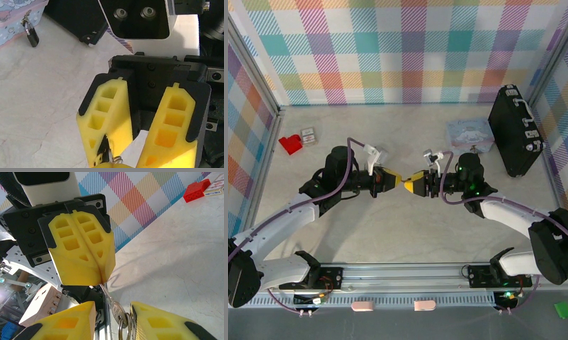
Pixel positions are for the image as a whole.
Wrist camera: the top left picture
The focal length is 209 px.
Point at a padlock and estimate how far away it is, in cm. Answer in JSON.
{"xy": [30, 29], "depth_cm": 43.3}
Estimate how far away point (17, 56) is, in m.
0.412
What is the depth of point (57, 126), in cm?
36.9
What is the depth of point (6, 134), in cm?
31.2
